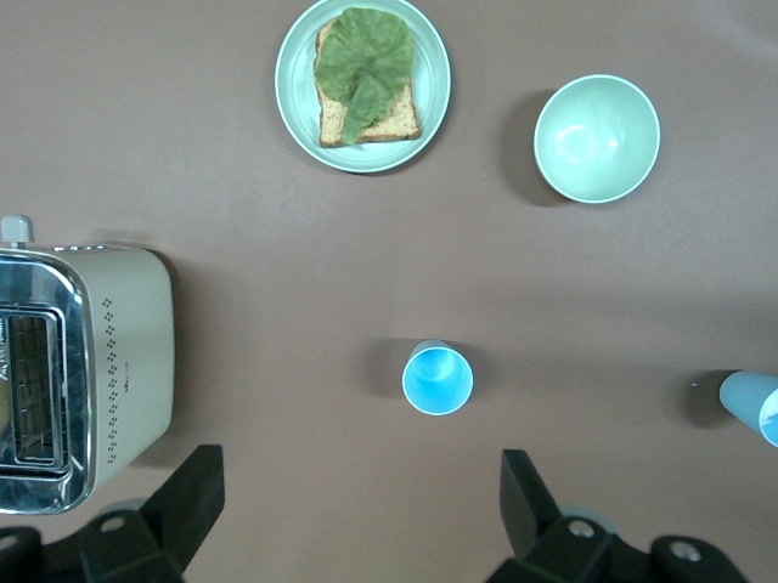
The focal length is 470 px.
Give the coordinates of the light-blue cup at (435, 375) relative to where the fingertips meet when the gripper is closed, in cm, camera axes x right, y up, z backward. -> (6.4, -3.8, -43.1)
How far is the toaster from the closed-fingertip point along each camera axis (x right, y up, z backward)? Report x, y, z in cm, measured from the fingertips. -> (-26.6, 5.1, -25.7)
